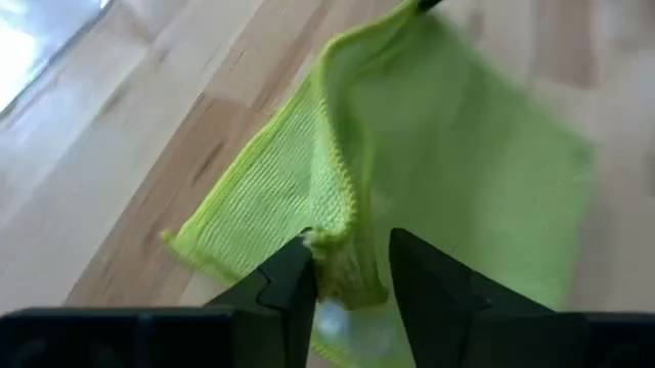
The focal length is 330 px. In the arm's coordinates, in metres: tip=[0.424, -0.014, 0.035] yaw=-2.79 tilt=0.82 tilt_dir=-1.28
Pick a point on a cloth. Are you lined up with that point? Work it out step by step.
Cloth: at (407, 144)
Where the gripper would land if lowered straight down: (346, 274)
Offset right in the picture ~ 0.029 m
Offset up in the picture ~ 0.059 m
Picture right, in the arm's axes = (cos(yaw), sin(yaw)) = (cos(-2.79), sin(-2.79)) = (-0.939, -0.344)
Picture up, in the arm's axes = (-sin(yaw), cos(yaw)) = (0.344, -0.939)
Move = offset right * picture right + offset up * picture up = 0.029 * (-0.939, -0.344) + 0.059 * (0.344, -0.939) = (-0.007, -0.065) m
Goal = tip + move = (0.424, -0.014) + (-0.007, -0.065) = (0.417, -0.079) m
Distance to move = sqrt((-0.007)**2 + (-0.065)**2) = 0.065 m
Lined up (within 0.02 m)? 0.065 >= 0.02, so no
